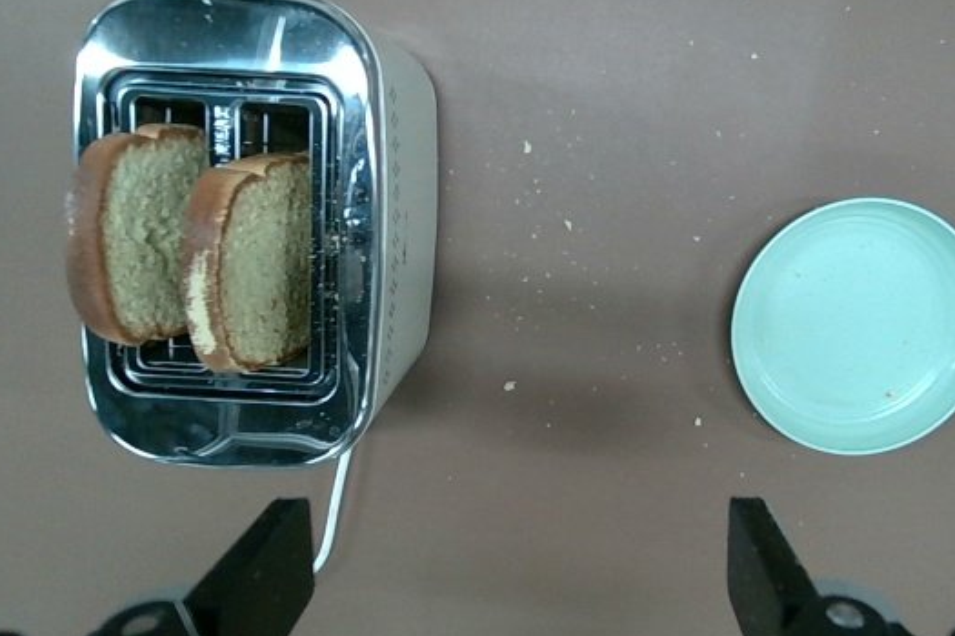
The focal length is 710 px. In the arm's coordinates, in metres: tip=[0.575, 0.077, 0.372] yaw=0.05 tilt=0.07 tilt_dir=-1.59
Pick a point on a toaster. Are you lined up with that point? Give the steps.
Toaster: at (277, 73)
Spot straight below the gripper: (557, 250)
Offset right in the picture ≈ -0.130 m
Offset up in the picture ≈ 0.120 m
Picture right, in the arm's axes = (cos(yaw), sin(yaw)) = (cos(0.05), sin(0.05)) = (0.999, 0.050)
Picture up, in the arm's axes = (-sin(yaw), cos(yaw)) = (-0.050, 0.999)
Move = offset right × picture right + offset up × picture up = -0.130 × (0.999, 0.050) + 0.120 × (-0.050, 0.999) = (-0.136, 0.113) m
New position = tip + move = (0.575, 0.077) + (-0.136, 0.113) = (0.439, 0.190) m
Distance to move = √((-0.136)² + 0.113²) = 0.177 m
Lined up (within 0.02 m)? 0.177 ≥ 0.02, so no
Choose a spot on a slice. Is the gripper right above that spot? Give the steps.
Slice: at (135, 178)
Spot straight below the gripper: (557, 250)
Offset right in the picture ≈ -0.190 m
Offset up in the picture ≈ 0.071 m
Picture right, in the arm's axes = (cos(yaw), sin(yaw)) = (cos(0.05), sin(0.05)) = (0.999, 0.050)
Picture up, in the arm's axes = (-sin(yaw), cos(yaw)) = (-0.050, 0.999)
Move = offset right × picture right + offset up × picture up = -0.190 × (0.999, 0.050) + 0.071 × (-0.050, 0.999) = (-0.193, 0.061) m
New position = tip + move = (0.575, 0.077) + (-0.193, 0.061) = (0.382, 0.138) m
Distance to move = √((-0.193)² + 0.061²) = 0.202 m
Lined up (within 0.02 m)? 0.202 ≥ 0.02, so no
